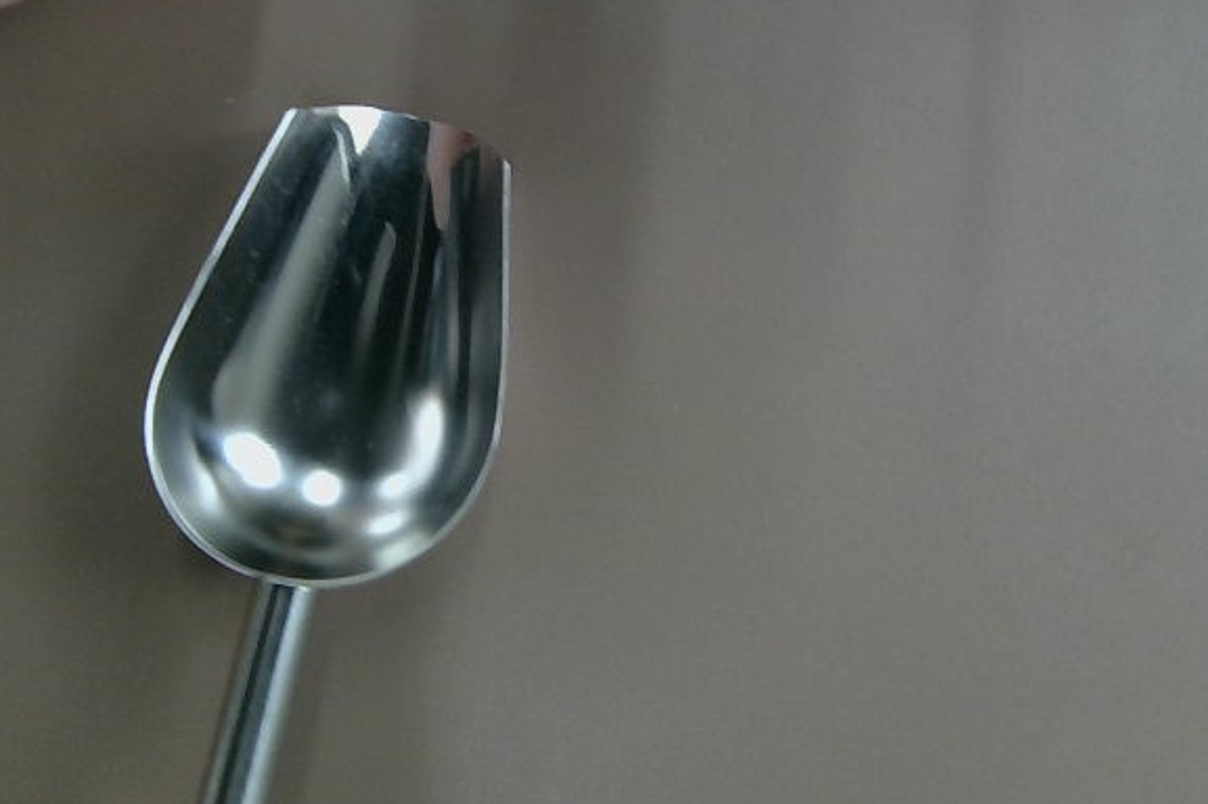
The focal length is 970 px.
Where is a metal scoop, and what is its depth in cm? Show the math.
Location: (321, 421)
Edge pixels: (153, 381), (446, 528)
Apparent span = √((446 - 153)² + (528 - 381)²) = 328 px
Actual span ≈ 9.3 cm
Depth = focal length × actual span / apparent span = 970 × 9.3 / 328 = 27.5 cm
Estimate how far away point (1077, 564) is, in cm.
32.4
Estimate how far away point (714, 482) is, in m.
0.319
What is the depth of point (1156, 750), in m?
0.324
